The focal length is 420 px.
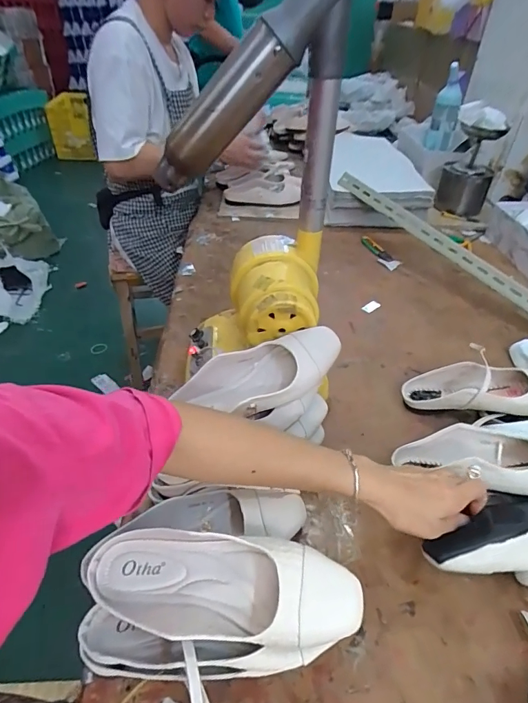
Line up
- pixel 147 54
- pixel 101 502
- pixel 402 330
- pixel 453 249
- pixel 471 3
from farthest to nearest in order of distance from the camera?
pixel 471 3 → pixel 147 54 → pixel 453 249 → pixel 402 330 → pixel 101 502

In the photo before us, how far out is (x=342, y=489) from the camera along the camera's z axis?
0.392m

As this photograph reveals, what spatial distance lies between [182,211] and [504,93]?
0.987m

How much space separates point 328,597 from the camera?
338mm

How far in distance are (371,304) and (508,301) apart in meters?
0.270

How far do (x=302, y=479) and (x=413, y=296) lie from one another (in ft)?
2.029

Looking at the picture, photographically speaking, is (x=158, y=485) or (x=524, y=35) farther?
(x=524, y=35)

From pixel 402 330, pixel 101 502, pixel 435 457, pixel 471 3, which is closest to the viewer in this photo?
pixel 101 502

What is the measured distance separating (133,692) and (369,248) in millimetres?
937

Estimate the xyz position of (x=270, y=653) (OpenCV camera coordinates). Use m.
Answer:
(0.006, 0.247, 0.341)

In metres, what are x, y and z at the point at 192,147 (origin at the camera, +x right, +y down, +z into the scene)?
(-0.080, -0.230, 0.468)

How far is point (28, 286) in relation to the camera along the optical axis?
7.182 feet

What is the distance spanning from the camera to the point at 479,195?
1.156 meters

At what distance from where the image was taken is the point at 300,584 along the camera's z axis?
340mm

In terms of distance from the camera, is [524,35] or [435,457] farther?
[524,35]

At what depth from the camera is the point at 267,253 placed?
564 millimetres

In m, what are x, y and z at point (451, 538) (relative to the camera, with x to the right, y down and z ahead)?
(0.188, 0.188, 0.414)

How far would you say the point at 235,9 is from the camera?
1066 mm

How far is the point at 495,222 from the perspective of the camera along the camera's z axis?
106.7cm

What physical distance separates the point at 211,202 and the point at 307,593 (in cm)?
104.5

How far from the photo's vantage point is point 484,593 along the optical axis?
43.4 centimetres

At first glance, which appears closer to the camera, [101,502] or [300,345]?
[101,502]

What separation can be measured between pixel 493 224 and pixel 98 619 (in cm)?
117.5
